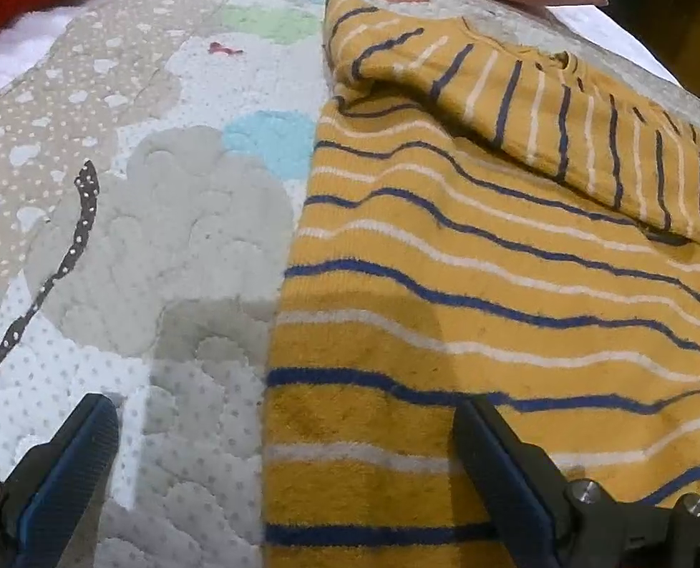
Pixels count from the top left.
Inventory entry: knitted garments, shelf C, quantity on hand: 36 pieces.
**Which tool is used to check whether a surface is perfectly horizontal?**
A spirit level.

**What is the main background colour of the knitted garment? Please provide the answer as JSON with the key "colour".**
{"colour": "mustard yellow"}

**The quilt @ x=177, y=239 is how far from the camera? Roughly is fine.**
Estimated at 0.15 m.

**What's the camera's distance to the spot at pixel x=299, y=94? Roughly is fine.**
The camera is 0.24 m from the spot at pixel x=299, y=94.

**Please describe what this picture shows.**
A mustard-yellow garment with navy and pale stripes lies on a patterned quilt, with the two dark jaws of a gripper visible at the lower edge.

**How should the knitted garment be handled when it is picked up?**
Grip gently and avoid stretching the knit.

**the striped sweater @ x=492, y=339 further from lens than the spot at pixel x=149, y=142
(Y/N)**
N

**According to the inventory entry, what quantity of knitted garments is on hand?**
The quantity on hand is 36 pieces.

